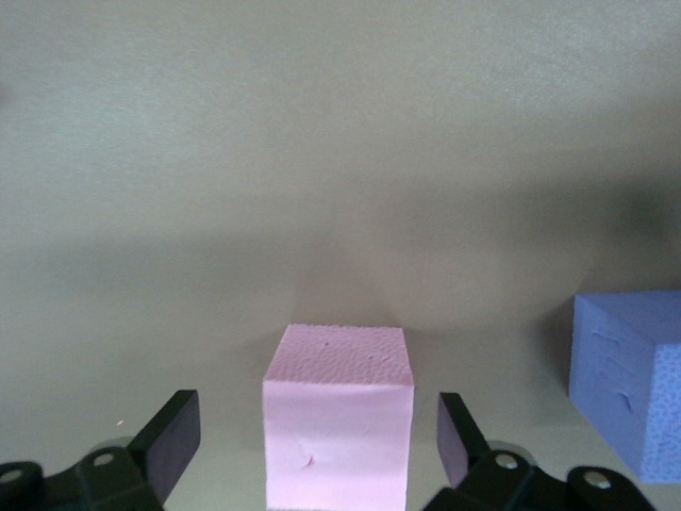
**Question:** How far laterally do the gripper fingers have to travel to be aligned with the purple block at (625,373) in cm?
**Answer:** 12.5 cm to the right

**Question:** In the eye-in-hand camera, how far vertically is the pink block at (338,382) from the gripper's approach line in cm?
**Answer:** 1.6 cm up

